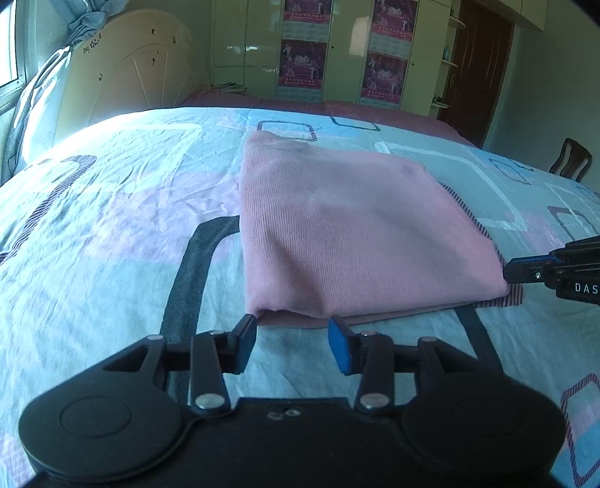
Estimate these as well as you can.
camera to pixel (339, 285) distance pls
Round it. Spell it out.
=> Nineteen centimetres.
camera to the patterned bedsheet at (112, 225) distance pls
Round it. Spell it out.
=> Twenty-four centimetres.
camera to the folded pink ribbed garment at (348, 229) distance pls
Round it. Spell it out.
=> Twenty-one centimetres.
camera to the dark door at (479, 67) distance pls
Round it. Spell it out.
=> Two hundred nineteen centimetres.
